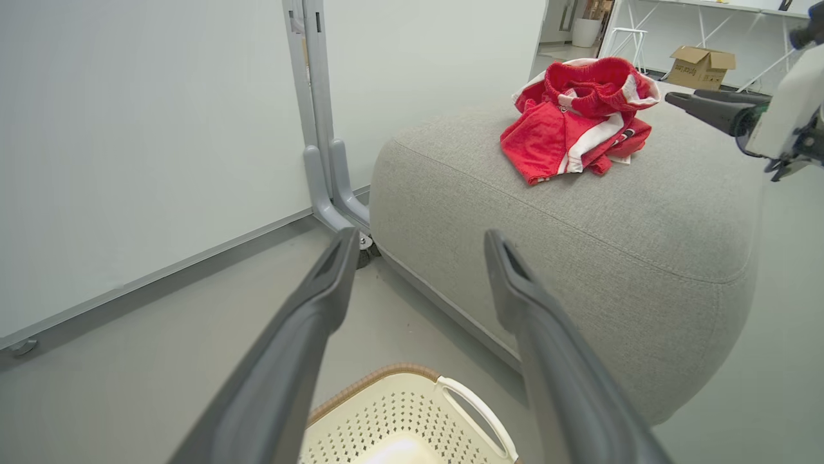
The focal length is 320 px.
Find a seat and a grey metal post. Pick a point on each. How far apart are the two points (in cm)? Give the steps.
Seat: pixel (612, 218), depth: about 35.4 cm
Grey metal post: pixel (320, 115), depth: about 72.0 cm
Offset in the image plane: about 49.9 cm
Depth offset = 72.0 - 35.4 = 36.6 cm
Total distance = sqrt(offset in the image plane^2 + depth offset^2) = sqrt(49.9^2 + 36.6^2) = 61.9 cm
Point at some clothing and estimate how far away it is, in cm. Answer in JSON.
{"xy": [573, 122], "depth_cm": 40.0}
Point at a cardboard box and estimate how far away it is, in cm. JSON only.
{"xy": [702, 64], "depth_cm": 256.5}
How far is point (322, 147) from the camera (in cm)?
75.6
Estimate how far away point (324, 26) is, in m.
0.634
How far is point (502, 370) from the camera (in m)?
0.562
